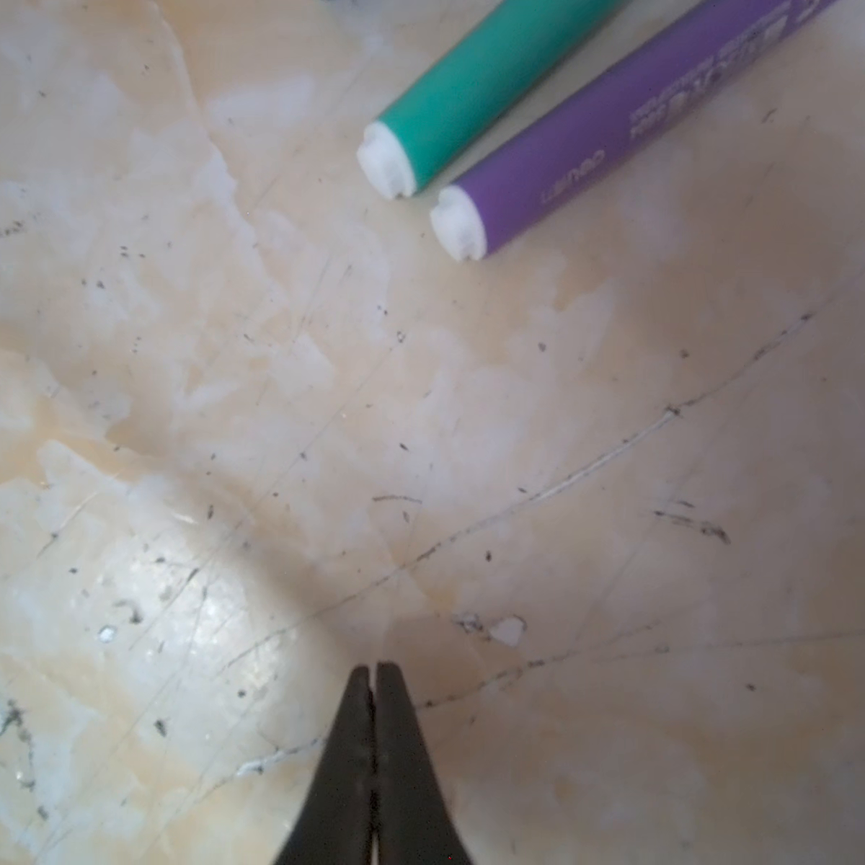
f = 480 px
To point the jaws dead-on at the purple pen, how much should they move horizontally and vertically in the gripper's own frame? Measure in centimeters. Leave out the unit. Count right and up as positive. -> [5.4, 10.0]
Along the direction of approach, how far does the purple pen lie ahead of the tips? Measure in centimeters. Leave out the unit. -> 5.5
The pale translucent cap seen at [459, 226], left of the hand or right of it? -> right
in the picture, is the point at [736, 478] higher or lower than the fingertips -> higher
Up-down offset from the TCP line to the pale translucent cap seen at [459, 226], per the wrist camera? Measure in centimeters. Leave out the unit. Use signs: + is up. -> 7.8
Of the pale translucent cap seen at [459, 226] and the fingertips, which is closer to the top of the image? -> the pale translucent cap seen at [459, 226]
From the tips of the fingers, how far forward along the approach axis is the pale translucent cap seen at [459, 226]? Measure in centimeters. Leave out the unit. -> 4.2
